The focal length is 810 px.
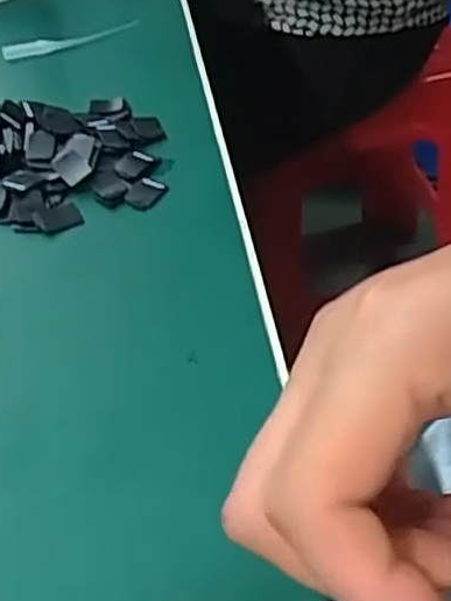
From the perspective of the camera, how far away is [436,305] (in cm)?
14.4

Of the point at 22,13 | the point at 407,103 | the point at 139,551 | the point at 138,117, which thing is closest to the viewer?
the point at 139,551

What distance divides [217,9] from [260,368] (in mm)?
635

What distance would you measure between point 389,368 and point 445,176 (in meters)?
0.97

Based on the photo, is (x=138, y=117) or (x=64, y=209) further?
(x=138, y=117)

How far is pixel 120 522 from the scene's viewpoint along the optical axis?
0.20m

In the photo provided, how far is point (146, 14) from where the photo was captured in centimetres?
40.7

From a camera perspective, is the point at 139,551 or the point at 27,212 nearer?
the point at 139,551

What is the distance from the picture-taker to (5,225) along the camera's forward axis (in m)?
0.30

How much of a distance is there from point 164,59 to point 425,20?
1.692ft

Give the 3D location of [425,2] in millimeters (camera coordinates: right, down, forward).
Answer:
(192, -284, 798)

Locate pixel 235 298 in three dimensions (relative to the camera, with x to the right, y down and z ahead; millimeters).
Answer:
(3, 0, 263)

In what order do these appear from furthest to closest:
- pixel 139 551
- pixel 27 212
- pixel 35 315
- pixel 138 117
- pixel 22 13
1. pixel 22 13
2. pixel 138 117
3. pixel 27 212
4. pixel 35 315
5. pixel 139 551

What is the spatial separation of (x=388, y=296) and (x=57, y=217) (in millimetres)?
177

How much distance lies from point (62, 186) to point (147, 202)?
34 millimetres

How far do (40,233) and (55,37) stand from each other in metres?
0.14

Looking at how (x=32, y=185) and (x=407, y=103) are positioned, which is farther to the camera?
(x=407, y=103)

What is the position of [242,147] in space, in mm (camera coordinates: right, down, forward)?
(22, -188, 1017)

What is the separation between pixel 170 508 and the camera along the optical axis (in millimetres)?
203

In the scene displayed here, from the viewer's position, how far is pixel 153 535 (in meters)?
0.20

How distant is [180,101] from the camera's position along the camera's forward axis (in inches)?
14.08

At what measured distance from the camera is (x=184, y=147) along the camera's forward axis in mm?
329

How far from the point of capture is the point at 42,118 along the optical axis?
33.2cm
